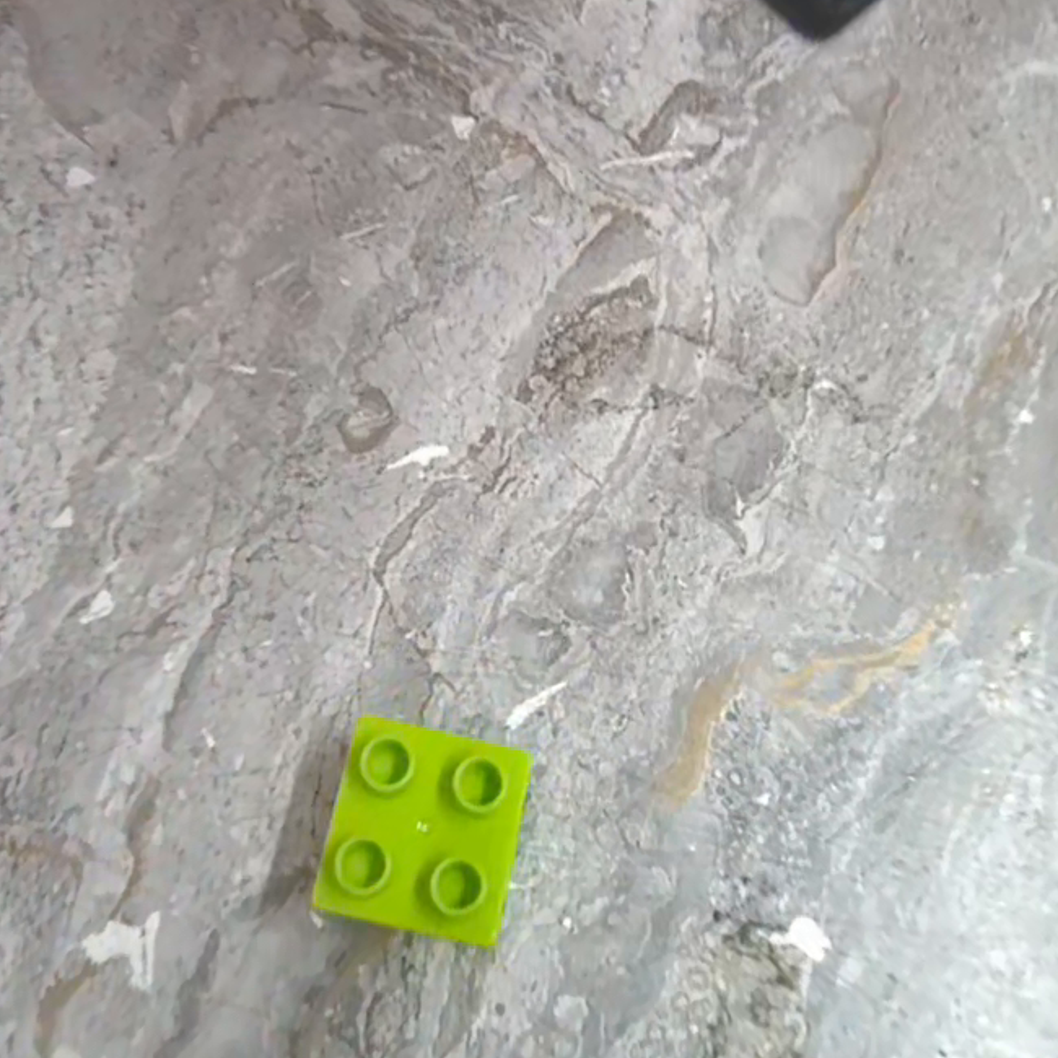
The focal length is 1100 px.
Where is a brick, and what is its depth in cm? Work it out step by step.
Position in the image: (427, 827)
Endpoints: (335, 812), (518, 852)
Size in the image = sqrt((518 - 335)^2 + (852 - 812)^2) = 187 px
True size ≈ 3.3 cm
Depth = focal length * true size / size in the image = 1100 * 3.3 / 187 = 19.4 cm
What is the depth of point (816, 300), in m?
0.250
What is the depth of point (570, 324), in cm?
24.2
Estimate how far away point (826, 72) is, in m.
0.272
